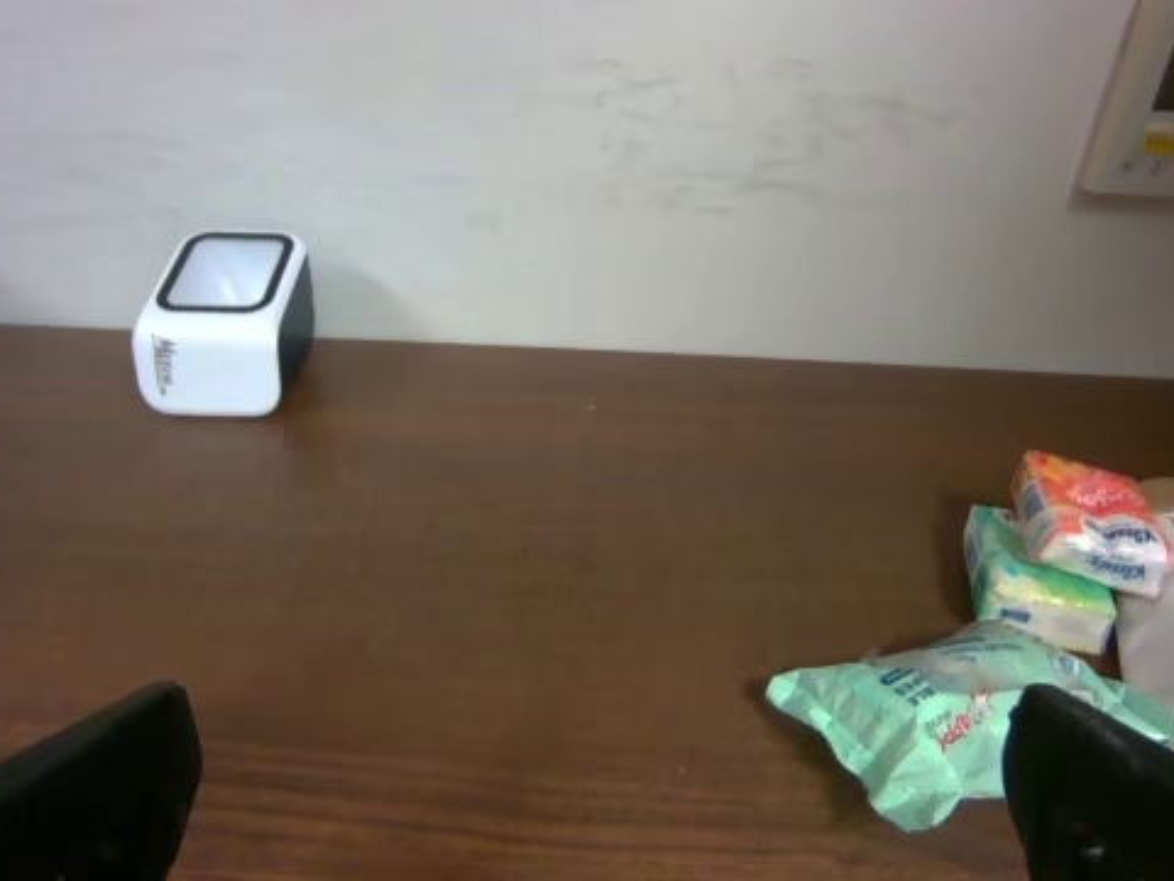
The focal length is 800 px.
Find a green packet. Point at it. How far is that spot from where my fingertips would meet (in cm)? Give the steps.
Where the fingertips would meet: pixel (588, 729), depth ≈ 9.5 cm
Green packet: pixel (908, 710), depth ≈ 26.6 cm
Ahead = object depth − fingertip depth = 26.6 − 9.5 = 17.1 cm
Right of the fingertips ≈ 10.8 cm
Down from the fingertips ≈ 5.7 cm
Distance = √(ahead² + right² + down²) = √(17.1² + 10.8² + 5.7²) = 21.0 cm
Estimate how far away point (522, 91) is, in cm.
53.9
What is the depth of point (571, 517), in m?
0.427
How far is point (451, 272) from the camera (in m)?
0.602
